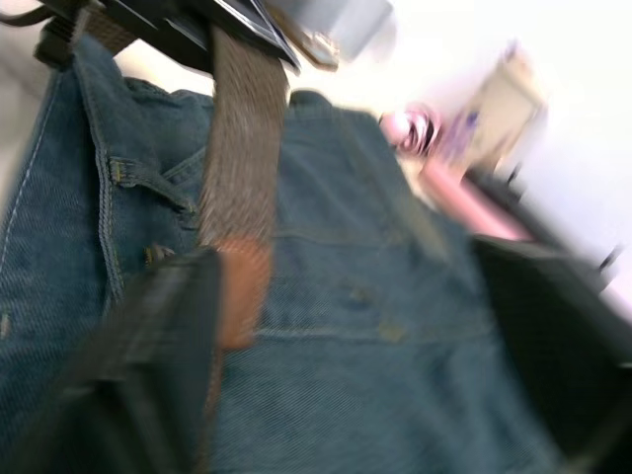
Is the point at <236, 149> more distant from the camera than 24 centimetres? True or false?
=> False
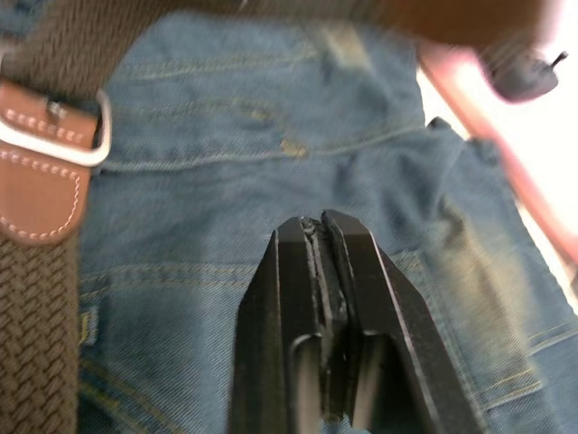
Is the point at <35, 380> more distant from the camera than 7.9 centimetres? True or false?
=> True
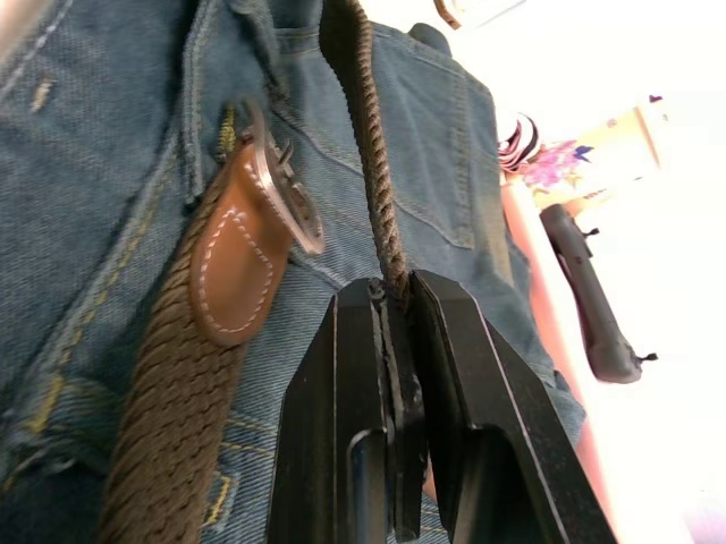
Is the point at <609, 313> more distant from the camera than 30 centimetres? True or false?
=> True
